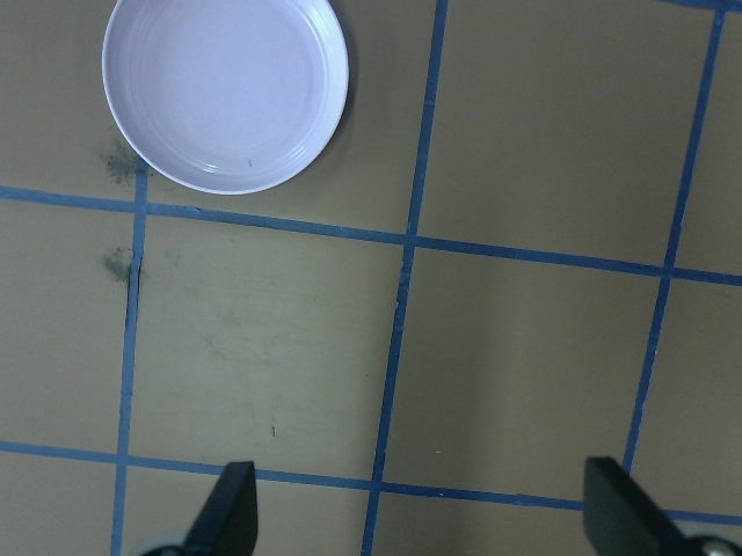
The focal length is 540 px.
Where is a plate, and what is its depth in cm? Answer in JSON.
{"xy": [225, 89], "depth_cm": 45.8}
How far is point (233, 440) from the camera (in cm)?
50.5
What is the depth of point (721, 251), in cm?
49.5
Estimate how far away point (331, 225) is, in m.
0.480
